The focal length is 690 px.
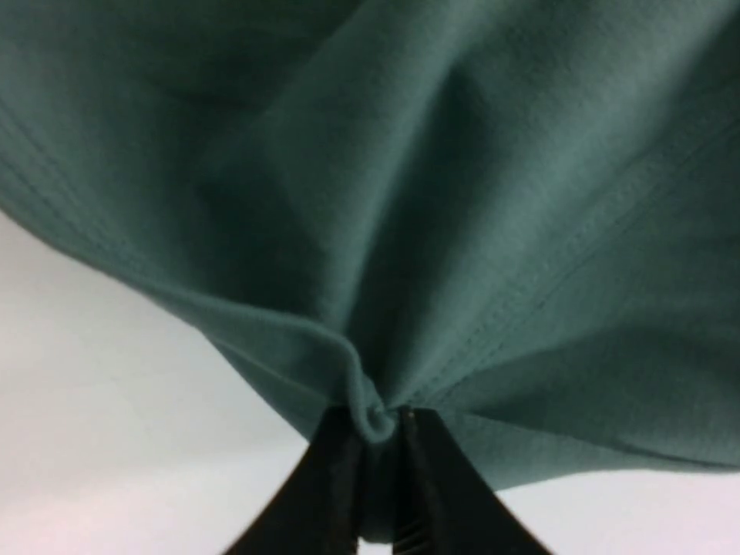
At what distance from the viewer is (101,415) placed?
15.5 centimetres

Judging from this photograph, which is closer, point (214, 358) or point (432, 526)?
point (432, 526)

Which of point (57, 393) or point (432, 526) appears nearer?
point (432, 526)

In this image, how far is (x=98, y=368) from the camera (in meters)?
0.151

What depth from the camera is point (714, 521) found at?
188mm

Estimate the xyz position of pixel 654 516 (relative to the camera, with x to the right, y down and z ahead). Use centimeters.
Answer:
(7.6, 6.4, 18.6)

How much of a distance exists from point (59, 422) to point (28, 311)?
0.091 ft

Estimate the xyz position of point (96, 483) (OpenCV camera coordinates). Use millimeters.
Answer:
(-64, 49, 163)

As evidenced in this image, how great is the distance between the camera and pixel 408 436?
0.102 meters

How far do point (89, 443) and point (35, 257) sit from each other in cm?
4.6

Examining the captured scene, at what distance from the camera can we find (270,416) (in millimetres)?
159

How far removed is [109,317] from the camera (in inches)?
5.77

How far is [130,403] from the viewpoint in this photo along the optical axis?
0.507ft

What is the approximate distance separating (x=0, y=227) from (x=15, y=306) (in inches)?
0.67

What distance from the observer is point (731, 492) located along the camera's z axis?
0.184 meters

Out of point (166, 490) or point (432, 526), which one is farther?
point (166, 490)

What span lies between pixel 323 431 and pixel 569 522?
10.9 cm

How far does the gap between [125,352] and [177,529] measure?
50mm

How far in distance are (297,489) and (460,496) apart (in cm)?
2.0

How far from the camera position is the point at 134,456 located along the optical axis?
0.161m

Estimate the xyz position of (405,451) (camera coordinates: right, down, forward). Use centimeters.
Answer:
(0.5, 2.5, 10.0)
